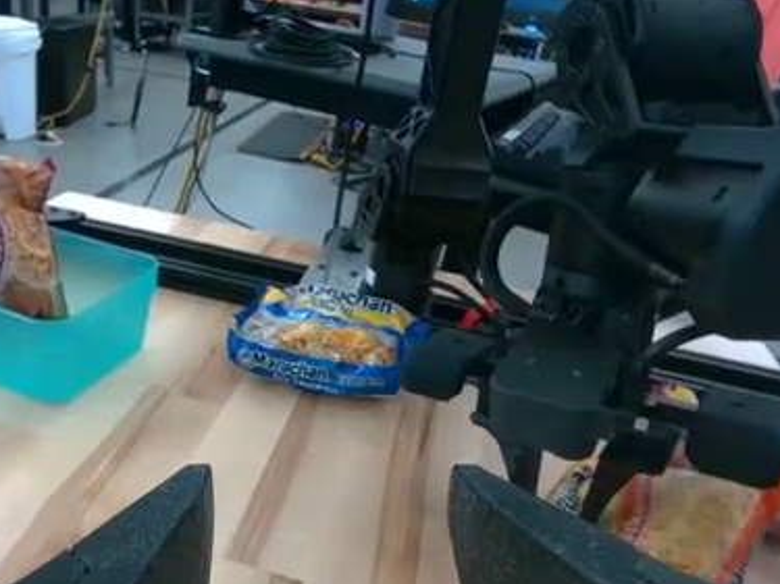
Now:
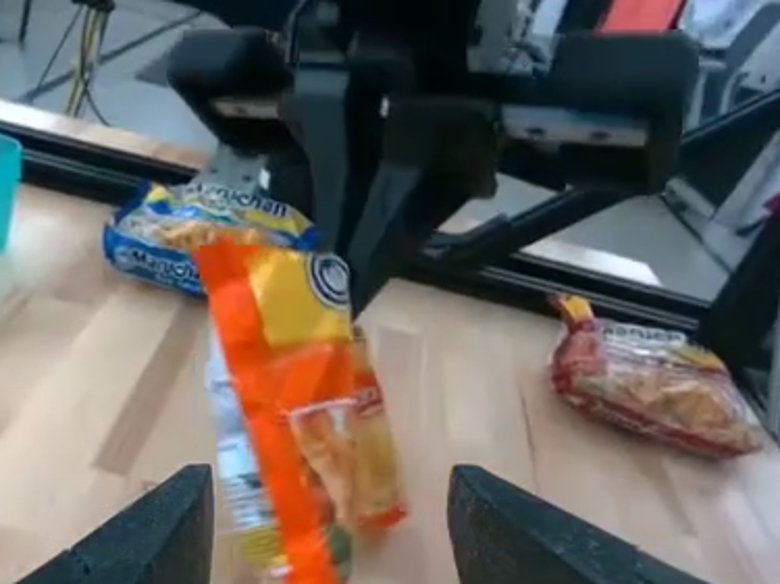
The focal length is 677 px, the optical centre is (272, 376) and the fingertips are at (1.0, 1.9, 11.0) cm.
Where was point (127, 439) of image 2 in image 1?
[254, 533]
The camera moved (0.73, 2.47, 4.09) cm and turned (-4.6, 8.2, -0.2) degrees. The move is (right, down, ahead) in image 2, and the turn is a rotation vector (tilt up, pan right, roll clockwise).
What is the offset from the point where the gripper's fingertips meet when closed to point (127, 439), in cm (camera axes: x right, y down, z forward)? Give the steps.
Match in image 1: (254, 533)
Lens distortion: small
With the camera's turn undone = (254, 533) rotated by (4.6, -8.2, 0.2) degrees = (157, 478)
Disparity in y = 478 − 439 = 39 px
Pixels from centre = 478 − 376 = 102 px
Depth = (focal length × move down − pixels from centre × move ahead) ÷ disparity = (677 × 2.47 − 102 × 4.09) ÷ 39 = (1672.19 − 417.18) ÷ 39 = 1255.01 ÷ 39 = 32.2 cm
Right of the camera = (x − centre x) × depth ÷ focal length = (127 − 272) × 32.2 ÷ 677 = -6.9 cm
Down from the camera = (y − centre y) × depth ÷ focal length = (439 − 376) × 32.2 ÷ 677 = 3.0 cm
Offset = (right, down, depth) − fingertips = (-6.9, 3.0, 32.2) − (1.0, 1.9, 11.0) = (-7.9, 1.1, 21.2) cm
Between the fingers? no
